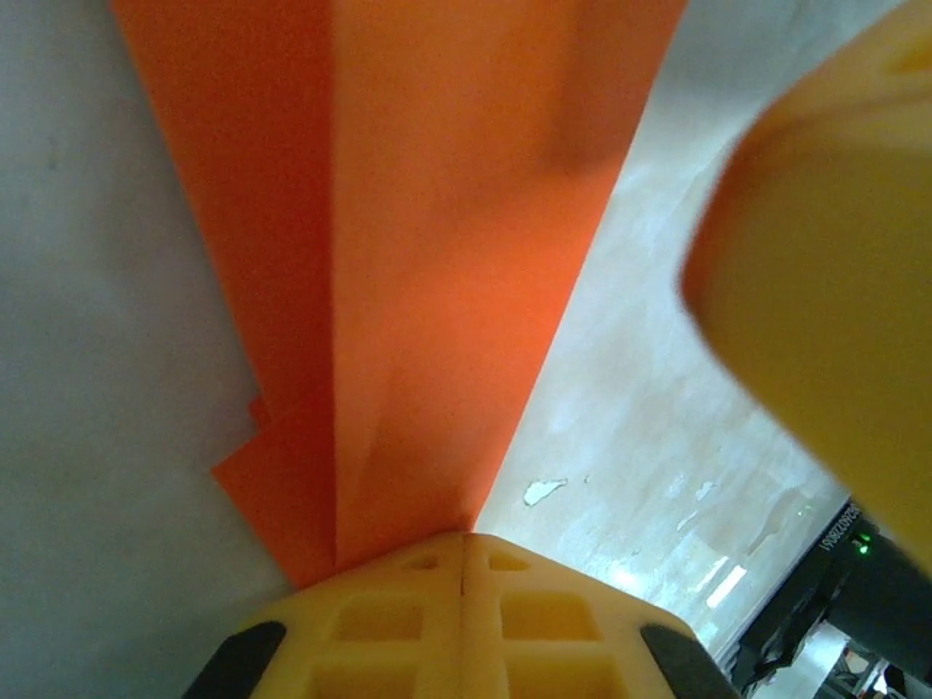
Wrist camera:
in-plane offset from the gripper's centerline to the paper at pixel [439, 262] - left 0.3 cm and up 5.4 cm
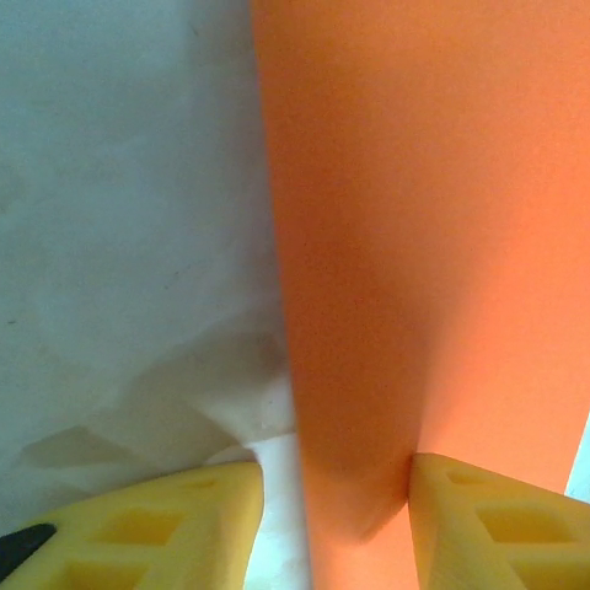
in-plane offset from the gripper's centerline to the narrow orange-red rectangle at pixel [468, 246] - right 2.4 cm and up 4.3 cm
